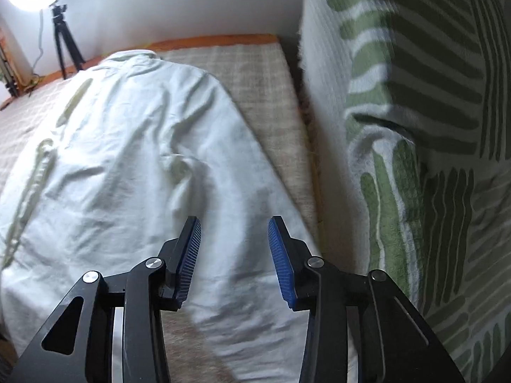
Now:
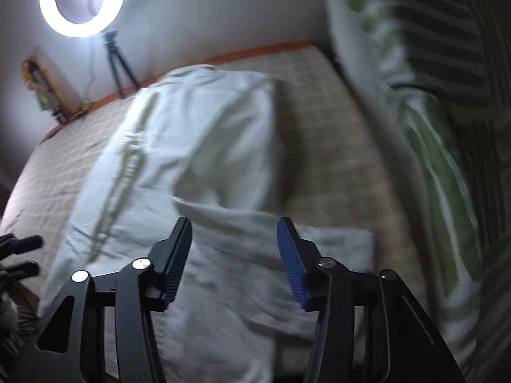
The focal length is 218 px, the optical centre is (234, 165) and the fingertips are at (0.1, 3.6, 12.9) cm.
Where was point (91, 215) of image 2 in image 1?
[7, 216]
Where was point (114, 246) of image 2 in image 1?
[23, 255]
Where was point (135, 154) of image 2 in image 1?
[47, 156]
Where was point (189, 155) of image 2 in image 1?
[94, 165]
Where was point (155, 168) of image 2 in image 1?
[60, 177]
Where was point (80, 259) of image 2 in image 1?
out of view
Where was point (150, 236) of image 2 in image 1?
[47, 253]
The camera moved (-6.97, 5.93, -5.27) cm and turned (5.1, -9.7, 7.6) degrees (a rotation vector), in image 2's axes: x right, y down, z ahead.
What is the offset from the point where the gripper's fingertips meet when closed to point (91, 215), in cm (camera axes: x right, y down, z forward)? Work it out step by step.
Same point in image 1: (7, 216)
Lens distortion: too large to triangulate
Estimated depth ≈ 27.1 cm
Right of the camera ≈ -21.8 cm
Down from the camera ≈ 7.5 cm
From the fingertips = (right, down, depth) - fingertips = (-21.8, 7.5, 27.1) - (0.1, 3.6, 12.9) = (-21.9, 3.9, 14.2) cm
Between the fingers? no
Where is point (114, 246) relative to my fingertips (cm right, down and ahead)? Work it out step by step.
Same point in image 1: (23, 255)
Lens distortion: too large to triangulate
Estimated depth ≈ 24.4 cm
Right of the camera ≈ -16.1 cm
Down from the camera ≈ 10.9 cm
From the fingertips = (right, down, depth) - fingertips = (-16.1, 10.9, 24.4) - (0.1, 3.6, 12.9) = (-16.2, 7.3, 11.5) cm
Between the fingers? no
